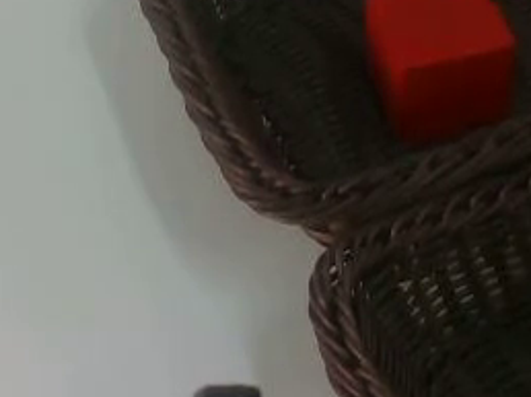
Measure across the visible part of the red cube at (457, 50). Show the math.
Actual span ≈ 5.7 cm
Endpoints: (374, 68), (513, 39)
Span in the image = √((513 - 374)² + (68 - 39)²) = 142 px
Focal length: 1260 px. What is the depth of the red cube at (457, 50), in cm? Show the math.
Depth = focal length · actual span / span in the image = 1260 · 5.7 / 142 = 50.6 cm
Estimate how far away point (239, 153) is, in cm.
47.1
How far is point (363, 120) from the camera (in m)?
0.551
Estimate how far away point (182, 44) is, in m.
0.510
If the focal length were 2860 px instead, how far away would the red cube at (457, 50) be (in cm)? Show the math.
Depth = focal length · actual span / span in the image = 2860 · 5.7 / 142 = 114.8 cm
